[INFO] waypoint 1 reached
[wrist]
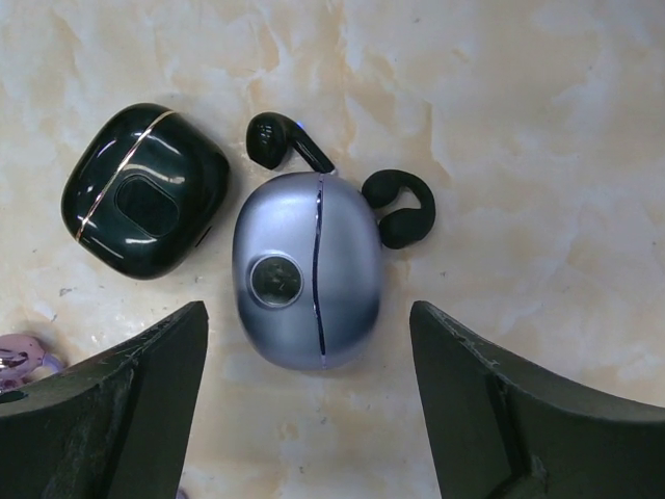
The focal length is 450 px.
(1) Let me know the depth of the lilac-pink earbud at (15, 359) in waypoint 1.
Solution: 154 millimeters.
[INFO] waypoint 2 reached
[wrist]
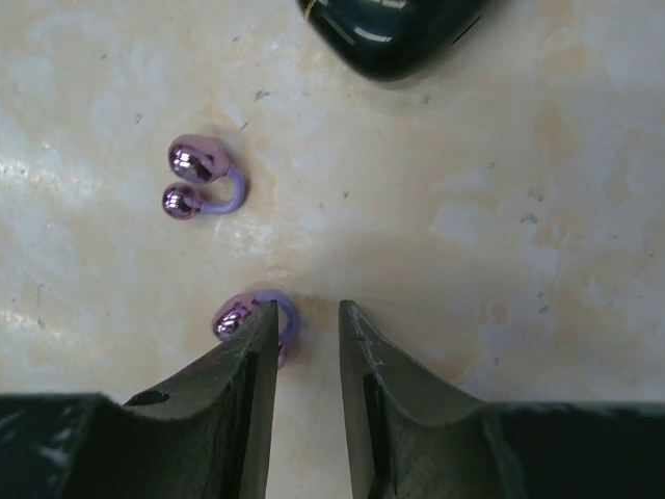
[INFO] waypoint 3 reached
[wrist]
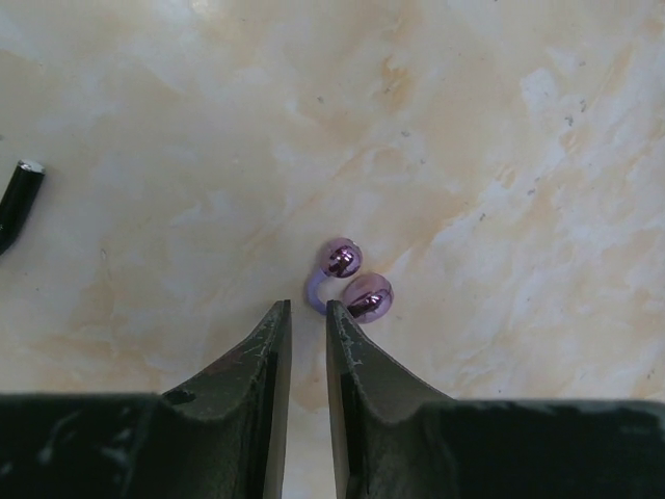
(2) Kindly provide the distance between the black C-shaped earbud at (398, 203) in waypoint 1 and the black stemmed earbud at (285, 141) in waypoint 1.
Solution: 43 millimeters.
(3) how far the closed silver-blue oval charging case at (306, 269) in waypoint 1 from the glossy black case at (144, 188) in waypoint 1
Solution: 55 millimeters.
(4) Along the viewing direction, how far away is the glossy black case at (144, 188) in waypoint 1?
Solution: 135 millimeters.
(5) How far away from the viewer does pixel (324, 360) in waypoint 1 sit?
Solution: 141 millimeters.
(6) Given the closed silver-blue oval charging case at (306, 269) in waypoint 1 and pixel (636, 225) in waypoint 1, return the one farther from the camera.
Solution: Pixel (636, 225) in waypoint 1.
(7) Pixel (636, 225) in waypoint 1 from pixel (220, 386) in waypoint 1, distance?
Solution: 159 millimeters.
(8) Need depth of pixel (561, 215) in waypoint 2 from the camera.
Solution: 128 millimeters.
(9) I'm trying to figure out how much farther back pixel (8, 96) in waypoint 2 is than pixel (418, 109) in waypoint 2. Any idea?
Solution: 32 millimeters.
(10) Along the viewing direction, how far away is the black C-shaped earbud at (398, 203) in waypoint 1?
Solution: 155 millimeters.
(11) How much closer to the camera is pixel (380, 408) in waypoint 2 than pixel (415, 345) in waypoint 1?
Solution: 71 millimeters.
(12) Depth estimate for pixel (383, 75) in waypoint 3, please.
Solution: 134 millimeters.
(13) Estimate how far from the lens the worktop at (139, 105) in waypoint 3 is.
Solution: 114 millimeters.
